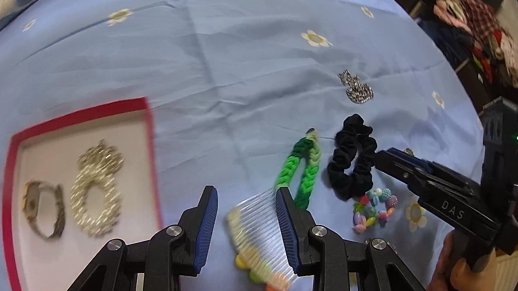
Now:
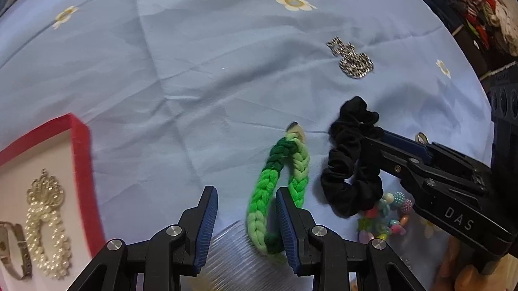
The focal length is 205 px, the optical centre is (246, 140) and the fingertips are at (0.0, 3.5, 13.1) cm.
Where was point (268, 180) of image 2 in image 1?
[292, 163]
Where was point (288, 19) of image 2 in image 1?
[310, 52]
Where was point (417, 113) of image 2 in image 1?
[406, 133]
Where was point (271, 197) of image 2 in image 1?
[294, 174]
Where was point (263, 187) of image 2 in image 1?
[288, 166]
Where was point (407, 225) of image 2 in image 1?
[393, 215]
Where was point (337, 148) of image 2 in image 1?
[339, 148]
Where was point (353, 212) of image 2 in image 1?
[349, 196]
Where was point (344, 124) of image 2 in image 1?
[345, 133]
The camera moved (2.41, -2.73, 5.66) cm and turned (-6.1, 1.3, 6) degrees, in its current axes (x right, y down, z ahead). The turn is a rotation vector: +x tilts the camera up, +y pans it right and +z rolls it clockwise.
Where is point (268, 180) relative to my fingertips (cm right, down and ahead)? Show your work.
Match in image 1: (292, 163)
Lens distortion: small
Without the rotation = (292, 163) rotated by (6.1, -1.3, -6) degrees = (288, 136)
Shift in y = 136 − 180 = -44 px
Pixels from centre = 136 − 140 = -4 px
Depth = (focal length × move down − pixels from centre × move ahead) ÷ shift = (205 × (-2.73) − (-4) × 5.66) ÷ (-44) = (-559.65 − (-22.64)) ÷ (-44) = -537.01 ÷ (-44) = 12.2 cm
Right of the camera = (x − centre x) × depth ÷ focal length = (268 − 246) × 12.2 ÷ 205 = 1.3 cm
Down from the camera = (y − centre y) × depth ÷ focal length = (180 − 140) × 12.2 ÷ 205 = 2.4 cm
Offset = (right, down, depth) − fingertips = (1.3, 2.4, 12.2) − (0.0, 3.5, 13.1) = (1.3, -1.1, -0.9) cm
Between the fingers? maybe
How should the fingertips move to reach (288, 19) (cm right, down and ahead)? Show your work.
Match in image 1: (310, 52)
Lens distortion: too large to triangulate
Estimated depth ≈ 20.0 cm
Right of the camera ≈ 4.8 cm
Down from the camera ≈ -13.8 cm
Offset = (right, down, depth) − fingertips = (4.8, -13.8, 20.0) − (0.0, 3.5, 13.1) = (4.8, -17.3, 6.9) cm
Between the fingers? no
